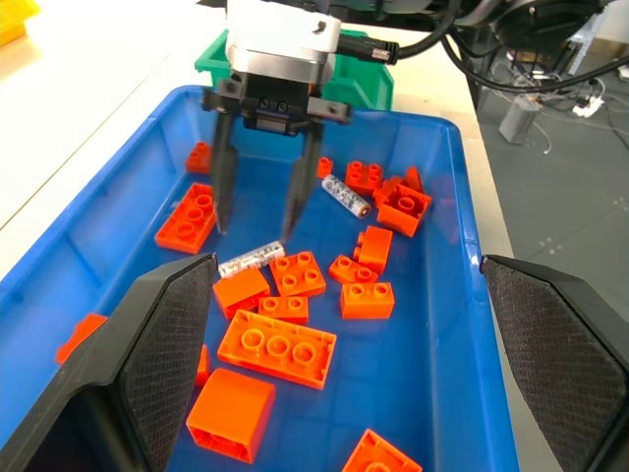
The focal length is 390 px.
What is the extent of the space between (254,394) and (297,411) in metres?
0.029

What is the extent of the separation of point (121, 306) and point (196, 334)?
2.1cm

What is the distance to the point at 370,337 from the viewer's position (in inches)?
9.13

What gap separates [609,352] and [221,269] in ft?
0.719

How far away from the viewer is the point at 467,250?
0.203 m

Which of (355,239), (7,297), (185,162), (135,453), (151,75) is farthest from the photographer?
(151,75)

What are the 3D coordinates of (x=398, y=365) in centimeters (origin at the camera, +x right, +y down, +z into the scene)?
(4.8, 7.2, 22.0)

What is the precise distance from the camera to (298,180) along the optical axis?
0.248 metres

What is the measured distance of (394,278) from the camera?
0.261 m

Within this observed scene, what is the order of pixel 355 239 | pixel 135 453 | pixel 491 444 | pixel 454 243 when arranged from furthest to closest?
pixel 355 239 > pixel 454 243 > pixel 491 444 > pixel 135 453

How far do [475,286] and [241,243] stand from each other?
0.160 metres

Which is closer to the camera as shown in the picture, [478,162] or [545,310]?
[545,310]

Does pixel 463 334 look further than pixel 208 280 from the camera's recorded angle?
Yes

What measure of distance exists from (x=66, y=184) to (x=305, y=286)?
0.226 meters

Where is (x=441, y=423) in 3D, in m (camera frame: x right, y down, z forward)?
(0.062, 0.090, 0.186)

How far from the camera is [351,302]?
0.758 feet

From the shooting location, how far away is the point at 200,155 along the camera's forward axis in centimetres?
33.2

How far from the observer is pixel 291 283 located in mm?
246

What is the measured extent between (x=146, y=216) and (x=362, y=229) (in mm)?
159

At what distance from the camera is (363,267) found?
9.85 inches

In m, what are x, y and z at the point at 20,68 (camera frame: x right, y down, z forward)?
(-0.361, -0.209, 0.469)

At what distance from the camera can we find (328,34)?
171 mm

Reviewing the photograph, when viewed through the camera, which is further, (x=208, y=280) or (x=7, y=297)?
(x=7, y=297)
